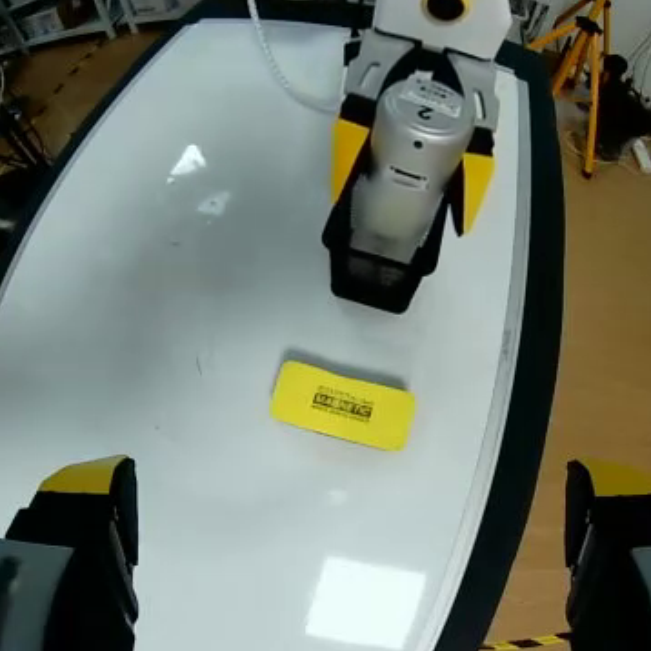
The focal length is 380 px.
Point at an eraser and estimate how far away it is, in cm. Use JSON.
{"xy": [340, 402], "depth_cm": 28.7}
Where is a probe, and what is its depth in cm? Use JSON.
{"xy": [413, 157], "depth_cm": 17.2}
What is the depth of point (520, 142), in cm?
42.8
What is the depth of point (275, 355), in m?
0.326
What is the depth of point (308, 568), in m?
0.262
